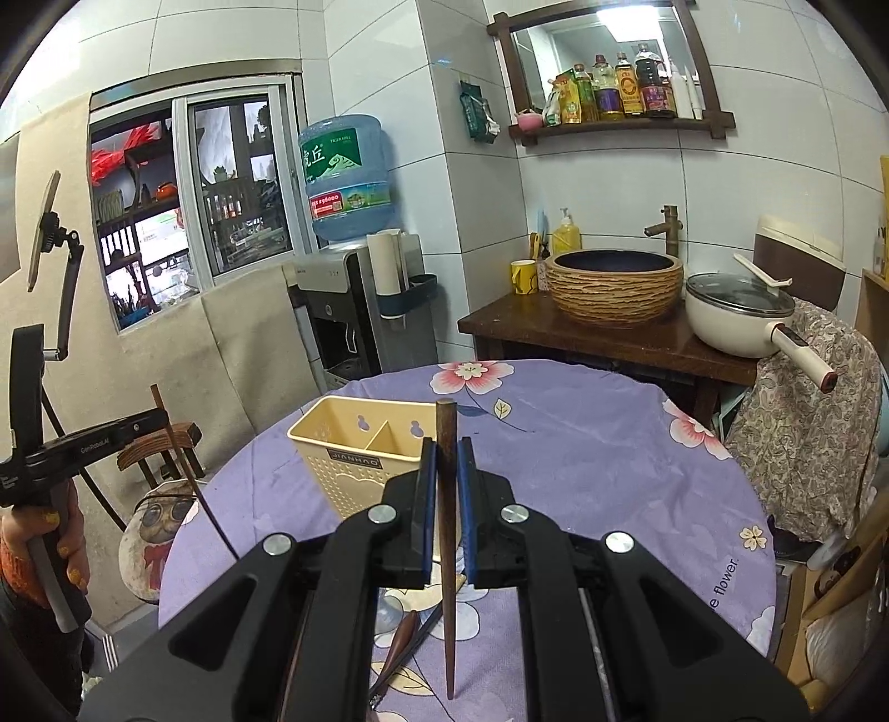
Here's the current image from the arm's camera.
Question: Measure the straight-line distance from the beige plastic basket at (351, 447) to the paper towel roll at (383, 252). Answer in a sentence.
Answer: That's roughly 27.1 in.

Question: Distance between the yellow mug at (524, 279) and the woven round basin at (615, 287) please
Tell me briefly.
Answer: About 18.0 in apart.

